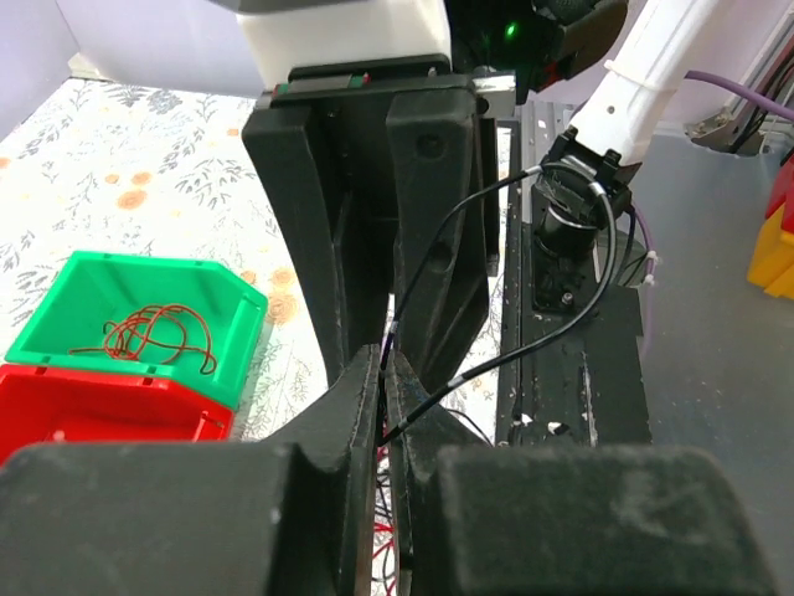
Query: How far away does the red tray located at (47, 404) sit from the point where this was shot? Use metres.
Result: 0.417 m
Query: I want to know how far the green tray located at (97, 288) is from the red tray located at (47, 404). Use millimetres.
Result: 119 mm
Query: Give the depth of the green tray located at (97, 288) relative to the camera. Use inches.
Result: 18.8 in
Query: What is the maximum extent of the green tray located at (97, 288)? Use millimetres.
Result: 186 mm
